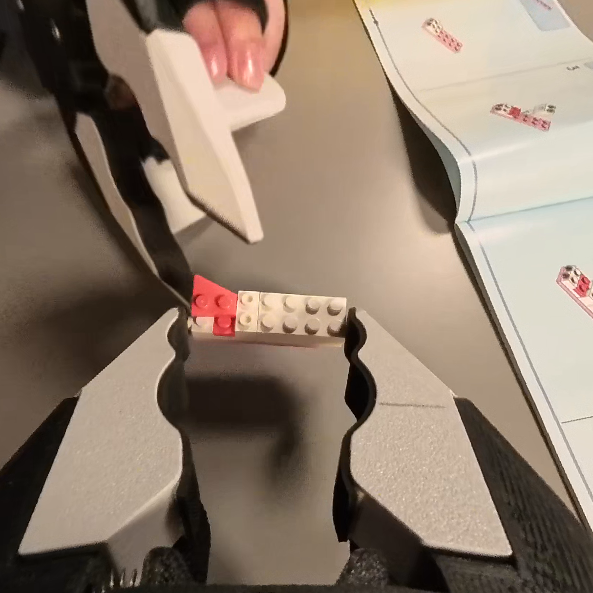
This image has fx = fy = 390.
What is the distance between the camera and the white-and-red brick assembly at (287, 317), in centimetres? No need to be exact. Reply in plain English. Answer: The white-and-red brick assembly at (287, 317) lies at roughly 14 centimetres from the camera.
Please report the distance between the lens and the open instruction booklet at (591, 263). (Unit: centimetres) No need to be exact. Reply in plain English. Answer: The distance between the lens and the open instruction booklet at (591, 263) is 20 centimetres.
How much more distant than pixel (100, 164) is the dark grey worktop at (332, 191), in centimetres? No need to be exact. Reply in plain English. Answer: Taking pixel (100, 164) as the reference, the dark grey worktop at (332, 191) is farther away by 4 centimetres.
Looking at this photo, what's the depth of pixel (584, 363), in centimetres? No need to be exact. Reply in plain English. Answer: Relative to the camera, pixel (584, 363) sits at a depth of 18 centimetres.
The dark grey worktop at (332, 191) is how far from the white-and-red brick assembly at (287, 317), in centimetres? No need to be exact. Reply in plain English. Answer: Straight-line distance, the white-and-red brick assembly at (287, 317) to the dark grey worktop at (332, 191): 10 centimetres.
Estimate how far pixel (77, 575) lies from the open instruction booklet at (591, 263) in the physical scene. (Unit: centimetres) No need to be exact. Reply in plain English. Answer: As the crow flies, the open instruction booklet at (591, 263) to pixel (77, 575) is 23 centimetres.
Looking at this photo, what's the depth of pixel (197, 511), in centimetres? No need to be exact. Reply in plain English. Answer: The z-distance from the camera to pixel (197, 511) is 14 centimetres.
